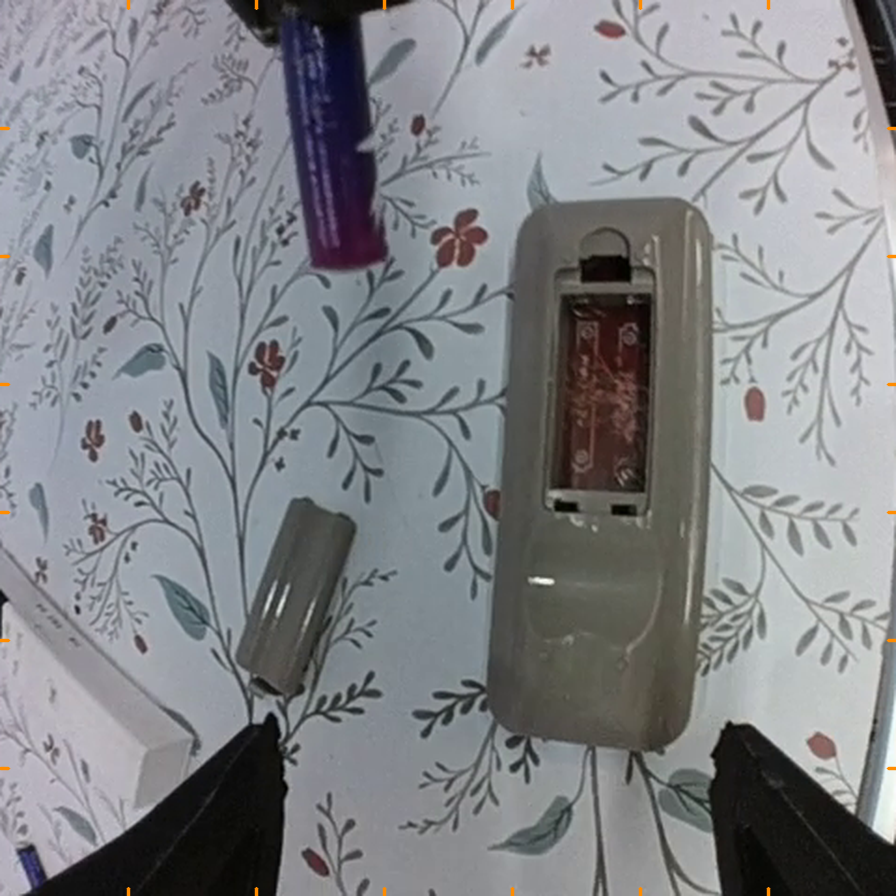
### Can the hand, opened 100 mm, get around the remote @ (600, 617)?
Yes

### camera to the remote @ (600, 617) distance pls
About 132 mm

